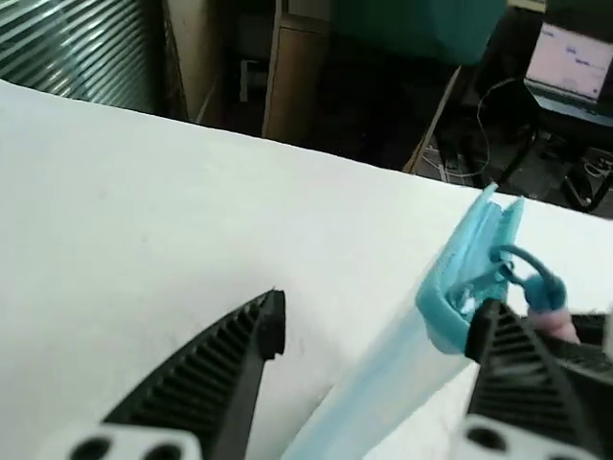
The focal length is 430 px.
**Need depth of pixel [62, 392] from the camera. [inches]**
12.1 inches

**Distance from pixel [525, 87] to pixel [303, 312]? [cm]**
141.9 centimetres

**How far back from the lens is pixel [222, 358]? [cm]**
9.8 centimetres

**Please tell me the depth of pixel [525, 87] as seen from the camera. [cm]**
146.5 centimetres

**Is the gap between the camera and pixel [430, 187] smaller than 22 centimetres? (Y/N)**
N

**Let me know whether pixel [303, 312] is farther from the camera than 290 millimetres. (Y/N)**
Y

